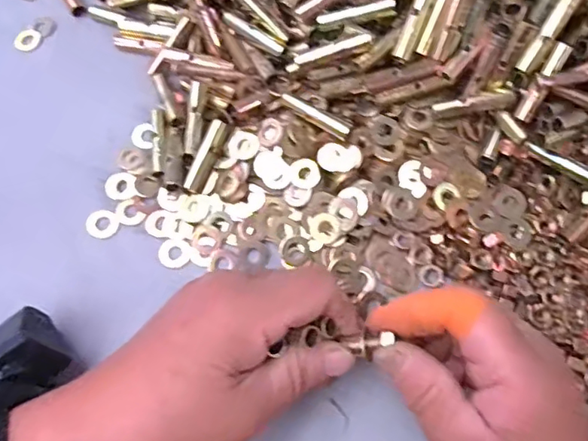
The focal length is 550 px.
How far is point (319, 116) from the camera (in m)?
0.310
